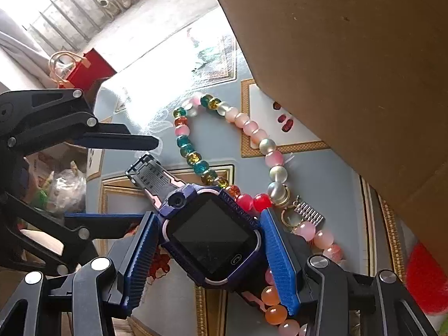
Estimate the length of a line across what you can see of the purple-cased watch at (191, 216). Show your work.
Real size ≈ 4.3 cm
Edge pixels: (163, 247), (219, 187)
Size in the image = √((219 − 163)² + (247 − 187)²) = 82 px
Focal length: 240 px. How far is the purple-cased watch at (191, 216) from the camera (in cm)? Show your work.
Distance from the camera = focal length × real size / size in the image = 240 × 4.3 / 82 = 12.6 cm
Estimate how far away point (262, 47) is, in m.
0.129
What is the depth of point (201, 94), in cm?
20.6
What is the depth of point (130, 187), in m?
0.198
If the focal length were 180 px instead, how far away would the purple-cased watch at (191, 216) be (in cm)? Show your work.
Distance from the camera = focal length × real size / size in the image = 180 × 4.3 / 82 = 9.4 cm
